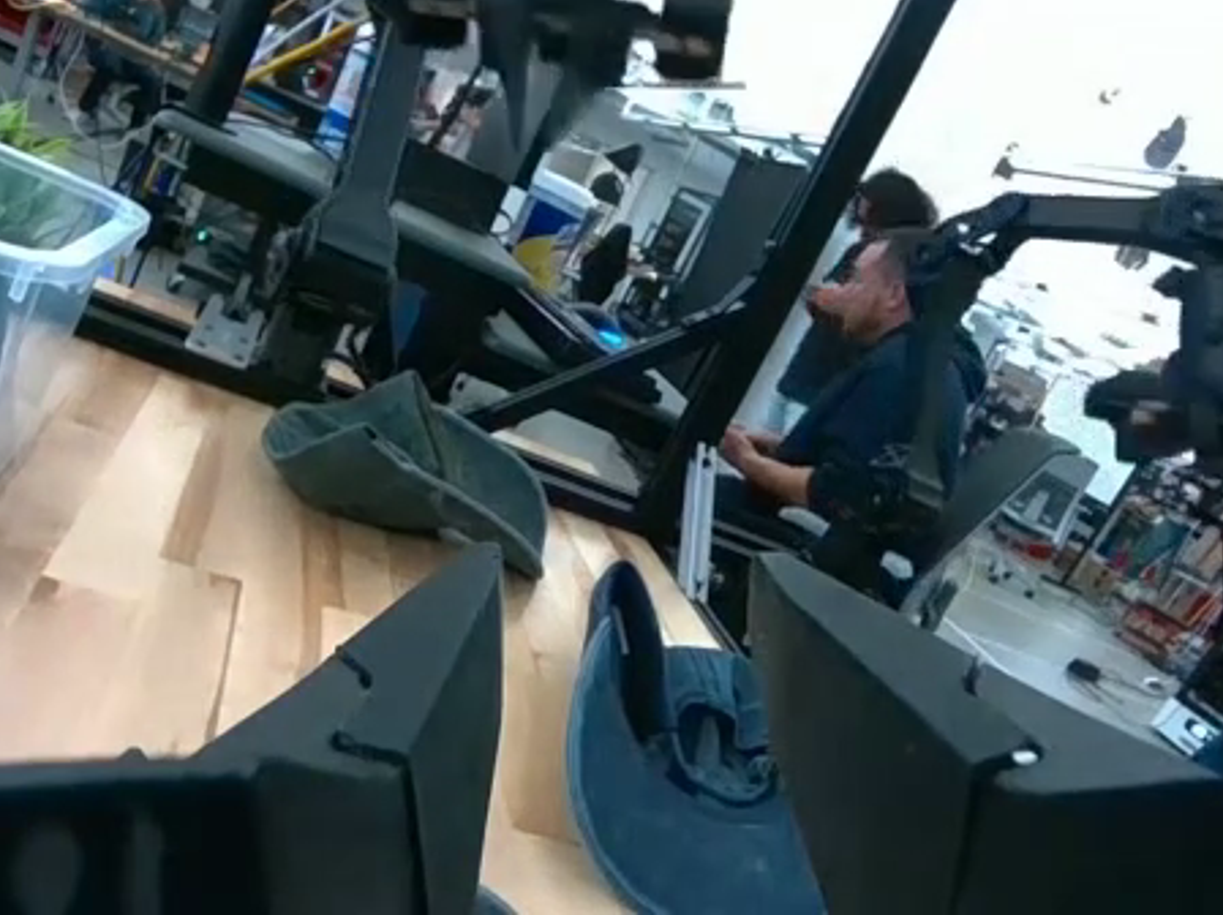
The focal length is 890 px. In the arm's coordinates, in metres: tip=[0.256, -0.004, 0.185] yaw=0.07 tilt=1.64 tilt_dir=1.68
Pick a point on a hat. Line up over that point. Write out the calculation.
Hat: at (674, 777)
Where the gripper would land: below the picture
Gap right in the picture ≈ 0.151 m
Gap up in the picture ≈ 0.290 m
Picture right, in the arm's axes = (cos(yaw), sin(yaw)) = (cos(0.07), sin(0.07)) = (0.998, 0.070)
Picture up, in the arm's axes = (-sin(yaw), cos(yaw)) = (-0.070, 0.998)
Move = gap right × picture right + gap up × picture up = 0.151 × (0.998, 0.070) + 0.290 × (-0.070, 0.998) = (0.130, 0.300) m
Target = tip + move = (0.256, -0.004) + (0.130, 0.300) = (0.386, 0.296) m
Length of the move = √(0.130² + 0.300²) = 0.327 m
Lined up already (within 0.02 m)? 0.327 ≥ 0.02, so no
